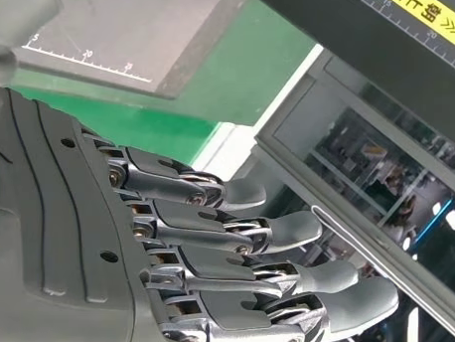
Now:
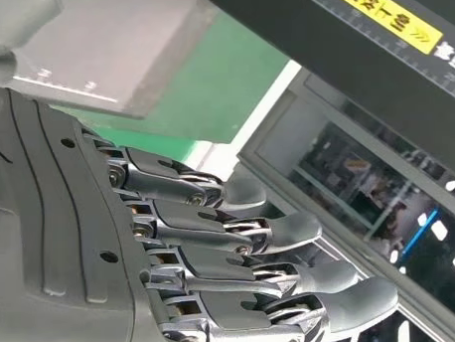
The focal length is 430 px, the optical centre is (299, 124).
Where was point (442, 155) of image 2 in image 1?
out of view
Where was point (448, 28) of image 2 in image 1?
out of view
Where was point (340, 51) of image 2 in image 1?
[369, 39]
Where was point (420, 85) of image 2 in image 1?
[448, 75]
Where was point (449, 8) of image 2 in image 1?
out of view
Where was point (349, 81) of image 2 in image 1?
[377, 69]
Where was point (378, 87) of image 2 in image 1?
[406, 77]
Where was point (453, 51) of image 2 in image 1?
out of view
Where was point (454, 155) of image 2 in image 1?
out of view
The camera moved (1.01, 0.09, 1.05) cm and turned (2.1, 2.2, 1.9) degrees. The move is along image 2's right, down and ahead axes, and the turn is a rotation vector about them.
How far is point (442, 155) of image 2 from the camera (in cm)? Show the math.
In image 1: out of view, so can't triangulate
Depth by eye ≈ 34.1 cm
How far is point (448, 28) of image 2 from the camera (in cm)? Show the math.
In image 1: out of view, so can't triangulate
Depth by eye ≈ 34.6 cm
